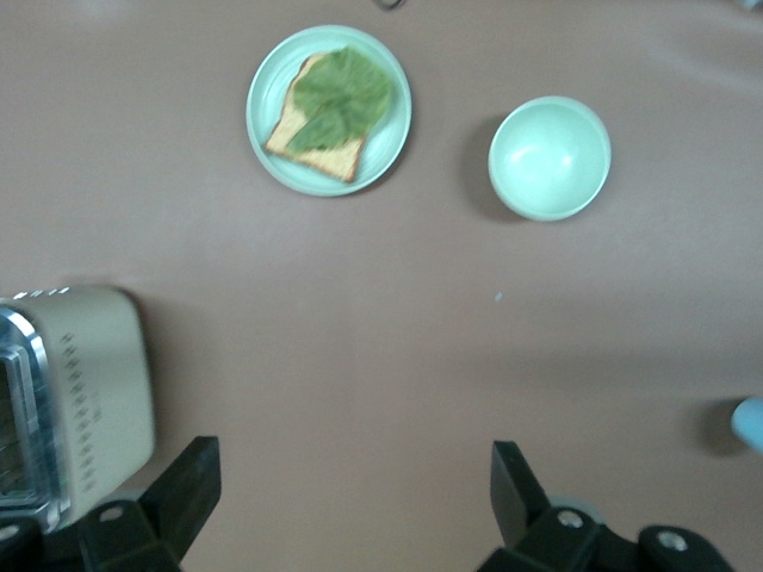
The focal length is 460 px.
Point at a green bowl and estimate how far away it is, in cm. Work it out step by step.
Location: (550, 160)
Endpoints: (504, 203), (594, 113)
Size in pixels = √((594 − 504)² + (203 − 113)²) = 127 px
True size ≈ 14.0 cm
Distance from the camera = focal length × true size ÷ size in pixels = 460 × 14.0 ÷ 127 = 50.7 cm
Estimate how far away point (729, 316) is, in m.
0.580
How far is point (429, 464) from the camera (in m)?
0.613
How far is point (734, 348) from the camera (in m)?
0.583
